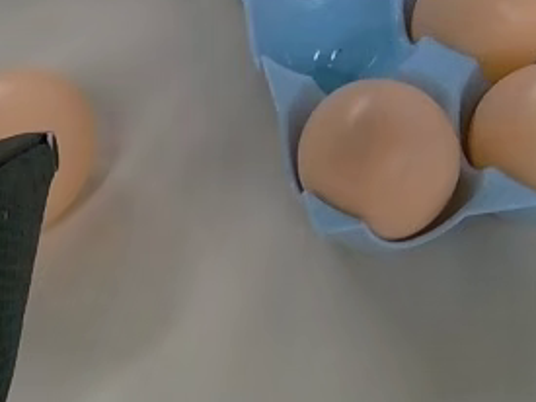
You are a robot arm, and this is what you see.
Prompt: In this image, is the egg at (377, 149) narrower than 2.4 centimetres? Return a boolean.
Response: false

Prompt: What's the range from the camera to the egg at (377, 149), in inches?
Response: 7.3 inches

